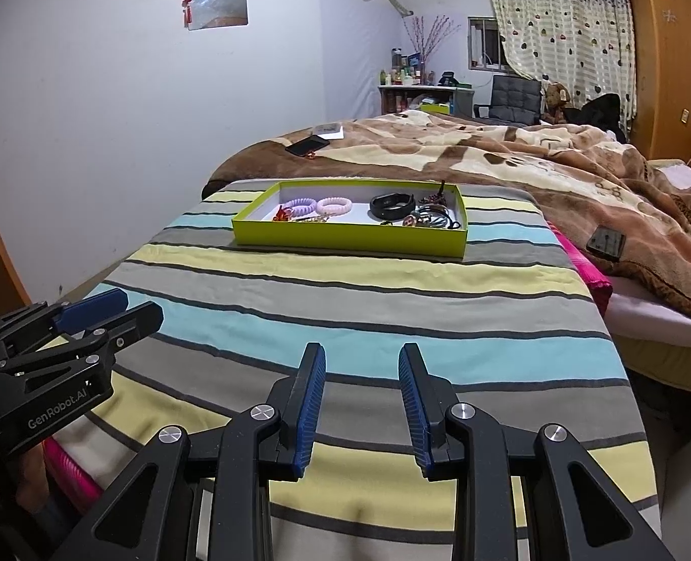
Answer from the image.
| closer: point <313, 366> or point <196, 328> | point <313, 366> |
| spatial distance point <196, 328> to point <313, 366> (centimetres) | 19 |
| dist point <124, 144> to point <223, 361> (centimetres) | 152 |
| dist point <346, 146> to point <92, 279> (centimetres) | 139 |
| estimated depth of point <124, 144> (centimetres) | 112 |
